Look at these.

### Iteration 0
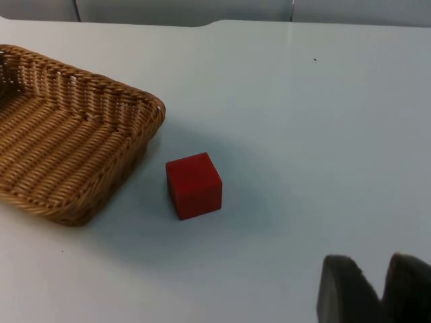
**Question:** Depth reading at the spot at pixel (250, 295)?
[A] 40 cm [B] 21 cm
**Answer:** [A]

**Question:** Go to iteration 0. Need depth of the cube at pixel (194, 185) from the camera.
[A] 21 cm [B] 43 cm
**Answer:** [B]

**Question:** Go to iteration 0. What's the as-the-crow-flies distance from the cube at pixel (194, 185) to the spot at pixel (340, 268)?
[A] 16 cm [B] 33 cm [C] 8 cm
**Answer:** [B]


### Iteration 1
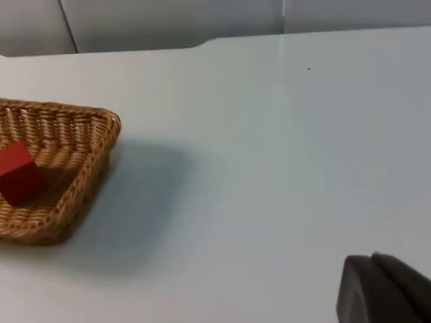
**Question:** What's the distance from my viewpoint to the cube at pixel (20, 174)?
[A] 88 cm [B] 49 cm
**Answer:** [B]

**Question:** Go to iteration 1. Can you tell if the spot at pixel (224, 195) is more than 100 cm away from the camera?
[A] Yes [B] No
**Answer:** [B]

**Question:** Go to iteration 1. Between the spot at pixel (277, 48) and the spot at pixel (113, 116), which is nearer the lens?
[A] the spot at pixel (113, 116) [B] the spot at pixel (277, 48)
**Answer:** [A]

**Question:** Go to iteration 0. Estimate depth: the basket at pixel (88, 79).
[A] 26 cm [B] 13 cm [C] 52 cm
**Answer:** [C]

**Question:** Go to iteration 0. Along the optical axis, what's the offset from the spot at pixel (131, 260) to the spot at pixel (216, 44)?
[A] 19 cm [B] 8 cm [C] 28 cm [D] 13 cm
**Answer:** [C]

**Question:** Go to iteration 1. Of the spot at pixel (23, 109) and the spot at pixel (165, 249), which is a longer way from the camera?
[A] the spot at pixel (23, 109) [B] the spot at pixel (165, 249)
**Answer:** [A]

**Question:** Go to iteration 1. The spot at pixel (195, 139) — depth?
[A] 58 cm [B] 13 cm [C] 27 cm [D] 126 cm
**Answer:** [A]

